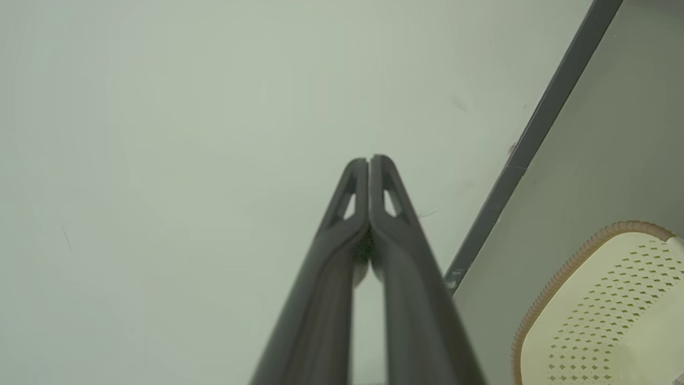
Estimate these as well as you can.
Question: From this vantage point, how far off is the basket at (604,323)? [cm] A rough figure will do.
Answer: 49 centimetres

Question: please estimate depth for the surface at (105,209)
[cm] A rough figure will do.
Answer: 67 centimetres

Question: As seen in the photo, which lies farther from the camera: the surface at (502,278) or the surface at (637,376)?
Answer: the surface at (502,278)

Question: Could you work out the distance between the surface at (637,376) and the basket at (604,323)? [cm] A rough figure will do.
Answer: 7 centimetres

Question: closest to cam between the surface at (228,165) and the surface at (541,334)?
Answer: the surface at (541,334)

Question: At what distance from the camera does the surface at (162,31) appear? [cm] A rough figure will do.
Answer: 52 centimetres

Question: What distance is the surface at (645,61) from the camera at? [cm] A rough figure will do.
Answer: 50 centimetres

